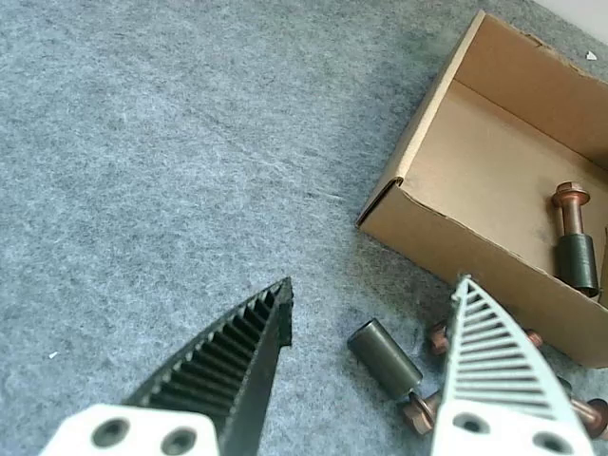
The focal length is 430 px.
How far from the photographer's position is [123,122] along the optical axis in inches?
8.89

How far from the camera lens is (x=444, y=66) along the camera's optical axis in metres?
0.28

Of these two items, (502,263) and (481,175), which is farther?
(481,175)

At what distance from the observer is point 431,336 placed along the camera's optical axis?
205 mm

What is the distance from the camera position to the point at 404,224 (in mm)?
207

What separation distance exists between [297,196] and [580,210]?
17.2cm

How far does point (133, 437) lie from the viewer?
72 mm

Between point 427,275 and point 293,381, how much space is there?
0.09 meters

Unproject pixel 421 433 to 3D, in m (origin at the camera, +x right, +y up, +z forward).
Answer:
(0.050, -0.089, 0.185)

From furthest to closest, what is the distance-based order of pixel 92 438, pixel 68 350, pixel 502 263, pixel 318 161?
pixel 318 161 → pixel 502 263 → pixel 68 350 → pixel 92 438

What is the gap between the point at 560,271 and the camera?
0.25 metres

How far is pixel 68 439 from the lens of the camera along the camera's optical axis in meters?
0.07

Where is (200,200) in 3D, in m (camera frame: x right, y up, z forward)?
(-0.053, 0.013, 0.217)

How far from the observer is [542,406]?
0.08 m

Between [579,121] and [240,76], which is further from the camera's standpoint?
[579,121]

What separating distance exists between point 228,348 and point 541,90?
0.27 m

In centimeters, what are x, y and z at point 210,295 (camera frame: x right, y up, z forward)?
(-4.4, -3.2, 19.7)

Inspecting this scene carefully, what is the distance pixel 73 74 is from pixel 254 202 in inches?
4.72

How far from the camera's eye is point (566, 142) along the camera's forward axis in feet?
0.97

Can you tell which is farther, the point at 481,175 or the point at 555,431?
the point at 481,175

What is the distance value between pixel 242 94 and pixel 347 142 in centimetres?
6.8

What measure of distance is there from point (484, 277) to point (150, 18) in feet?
0.79

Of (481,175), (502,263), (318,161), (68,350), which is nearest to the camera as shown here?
(68,350)
